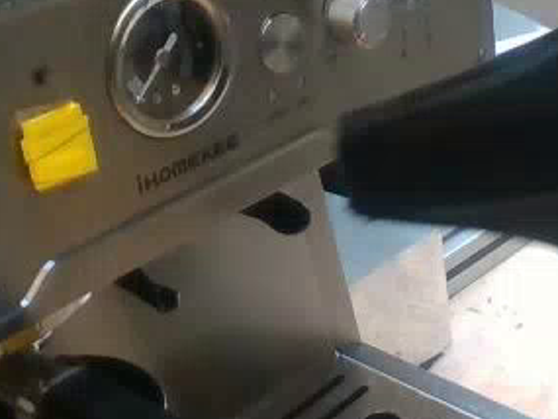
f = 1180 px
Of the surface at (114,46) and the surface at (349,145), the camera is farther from the surface at (114,46).
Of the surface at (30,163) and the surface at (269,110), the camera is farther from the surface at (269,110).
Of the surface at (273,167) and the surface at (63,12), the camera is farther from the surface at (273,167).
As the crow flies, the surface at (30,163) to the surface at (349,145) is 0.100m.
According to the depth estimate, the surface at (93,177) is 0.332m from the camera.
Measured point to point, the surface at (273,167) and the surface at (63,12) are 0.095m apart.
